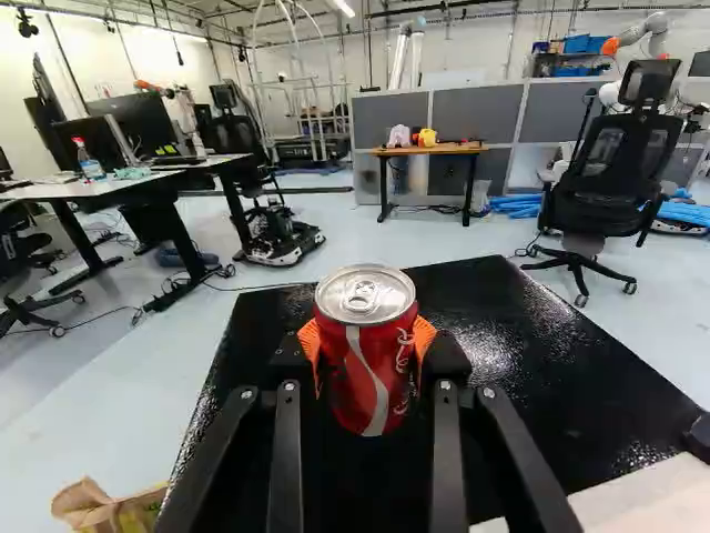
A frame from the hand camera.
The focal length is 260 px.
line length the point at 168,217 to the point at 444,438 (m) = 2.05
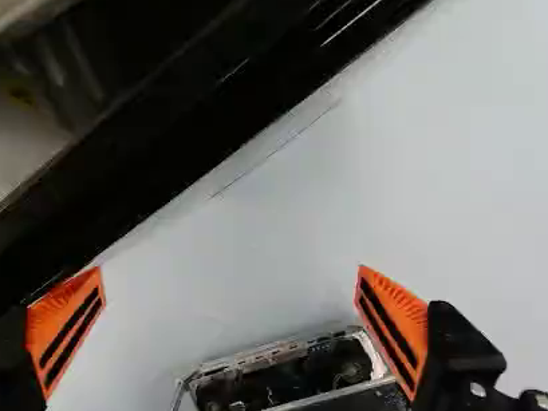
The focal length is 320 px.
line length the point at 504,185 to the point at 349,226 (m) = 0.41
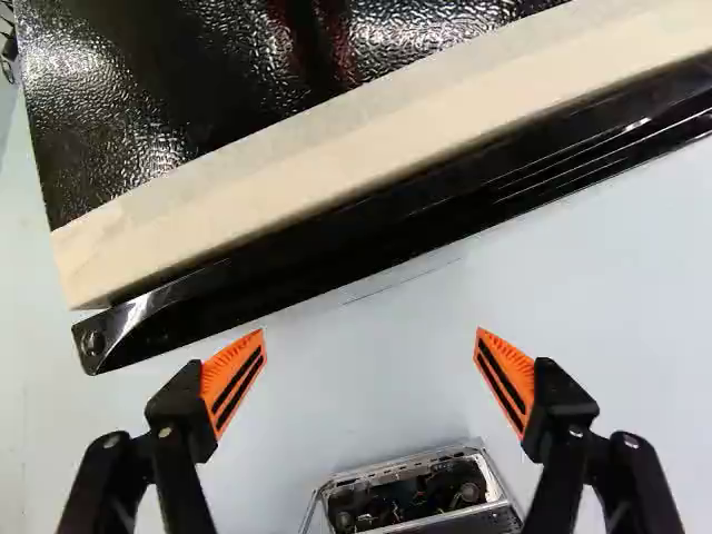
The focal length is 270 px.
line length the point at 453,213 to the point at 126,381 (m) = 1.37
